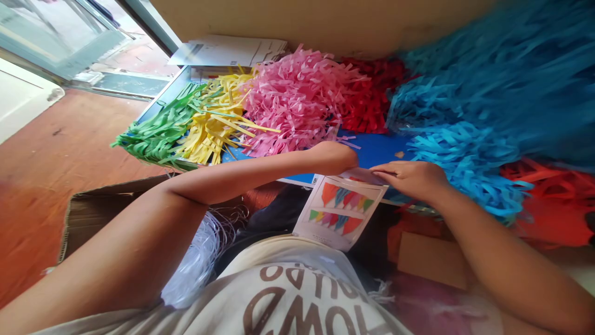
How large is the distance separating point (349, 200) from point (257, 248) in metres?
0.273

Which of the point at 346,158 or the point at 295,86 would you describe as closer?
the point at 346,158

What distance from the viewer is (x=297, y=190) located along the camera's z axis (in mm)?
426

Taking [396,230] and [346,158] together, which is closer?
[346,158]

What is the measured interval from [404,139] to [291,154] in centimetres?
33.0

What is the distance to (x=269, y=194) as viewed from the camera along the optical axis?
0.891 metres

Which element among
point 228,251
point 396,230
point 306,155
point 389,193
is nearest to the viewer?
point 306,155

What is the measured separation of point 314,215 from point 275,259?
14.0 centimetres

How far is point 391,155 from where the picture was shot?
0.368 m

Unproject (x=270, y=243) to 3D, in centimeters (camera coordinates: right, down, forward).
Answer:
(-7.4, 24.8, 35.8)

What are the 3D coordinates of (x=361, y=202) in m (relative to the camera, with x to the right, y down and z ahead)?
(0.122, 0.095, 0.300)

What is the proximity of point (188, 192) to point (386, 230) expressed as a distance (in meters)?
0.493

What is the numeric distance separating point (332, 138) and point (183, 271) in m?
0.581

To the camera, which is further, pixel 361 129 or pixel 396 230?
pixel 396 230

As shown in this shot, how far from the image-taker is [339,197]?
0.982 ft

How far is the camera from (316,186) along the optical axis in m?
0.321

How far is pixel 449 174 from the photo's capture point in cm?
32.1

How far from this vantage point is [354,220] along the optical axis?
0.319 m

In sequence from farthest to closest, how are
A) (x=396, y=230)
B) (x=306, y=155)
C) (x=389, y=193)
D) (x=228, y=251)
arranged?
1. (x=396, y=230)
2. (x=228, y=251)
3. (x=389, y=193)
4. (x=306, y=155)

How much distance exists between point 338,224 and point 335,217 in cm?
2.9

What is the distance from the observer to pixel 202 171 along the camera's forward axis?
0.740 ft

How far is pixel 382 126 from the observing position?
38.6 cm

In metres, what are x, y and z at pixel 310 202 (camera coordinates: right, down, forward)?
(0.021, 0.106, 0.338)
